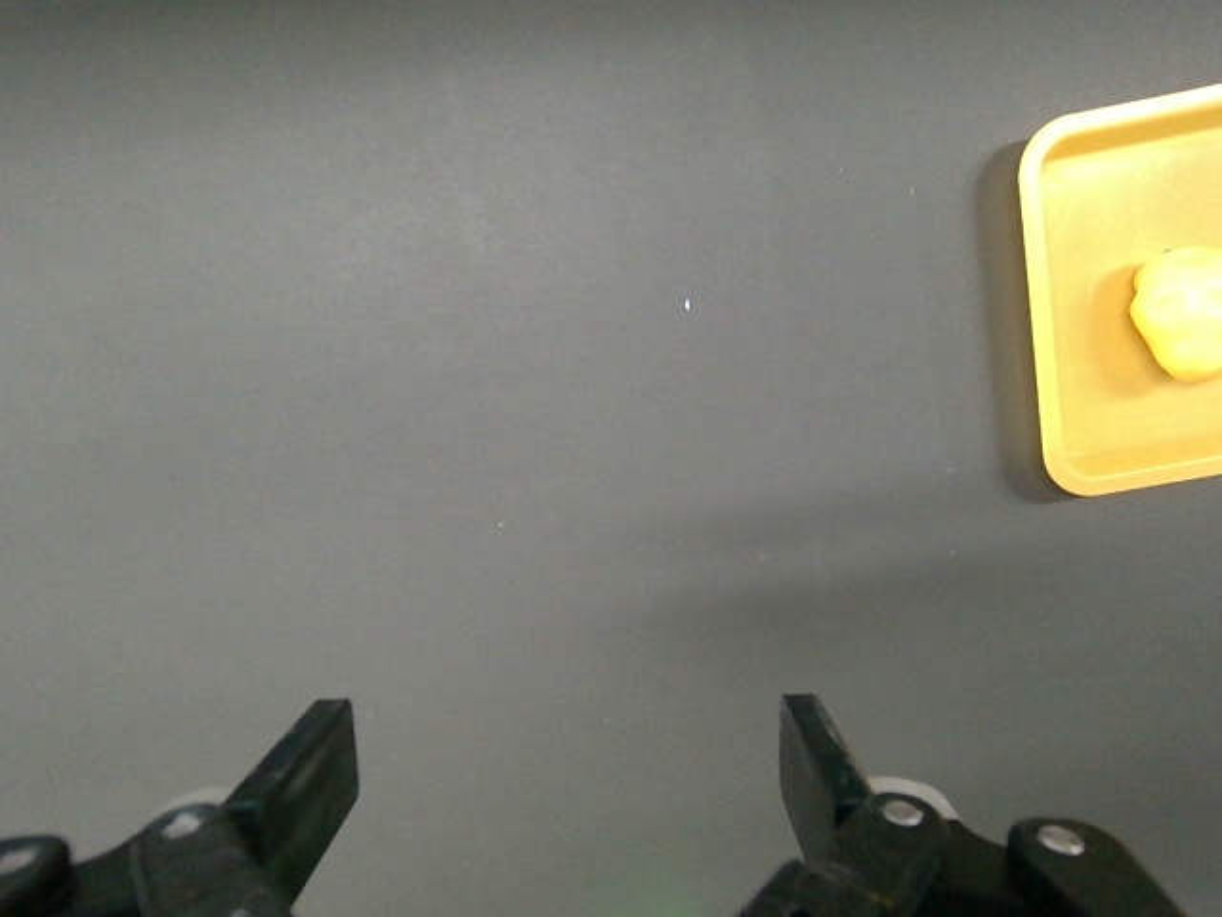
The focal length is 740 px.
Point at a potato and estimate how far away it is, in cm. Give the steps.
Pixel: (1179, 314)
Edge pixels: (1175, 249), (1175, 379)
Size in pixels = 379 - 249 = 130 px
True size ≈ 8.7 cm
Distance from the camera = focal length · true size / size in pixels = 740 · 8.7 / 130 = 49.5 cm
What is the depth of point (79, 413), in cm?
56.5
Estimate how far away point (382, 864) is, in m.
0.626
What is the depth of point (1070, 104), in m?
0.513
